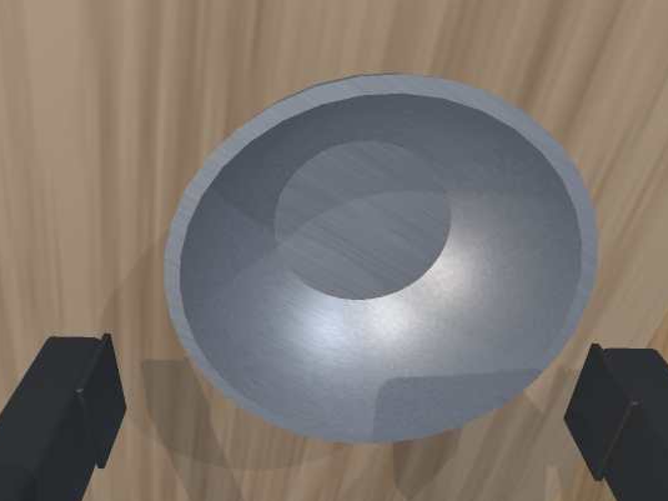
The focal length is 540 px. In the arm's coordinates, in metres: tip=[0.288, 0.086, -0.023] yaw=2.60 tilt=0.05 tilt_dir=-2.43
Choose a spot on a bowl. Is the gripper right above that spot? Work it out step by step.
Bowl: at (381, 259)
Going straight down, the gripper lands at: (339, 319)
Gap right in the picture ≈ 0.010 m
Gap up in the picture ≈ 0.016 m
Picture right, in the arm's axes = (cos(yaw), sin(yaw)) = (cos(2.60), sin(2.60)) = (-0.857, 0.516)
Picture up, in the arm's axes = (-sin(yaw), cos(yaw)) = (-0.516, -0.857)
Move = gap right × picture right + gap up × picture up = 0.010 × (-0.857, 0.516) + 0.016 × (-0.516, -0.857) = (-0.017, -0.009) m
Goal = tip + move = (0.288, 0.086) + (-0.017, -0.009) = (0.271, 0.077) m
Distance to move = √((-0.017)² + (-0.009)²) = 0.019 m
Lined up (within 0.02 m)? 0.019 < 0.02, so yes
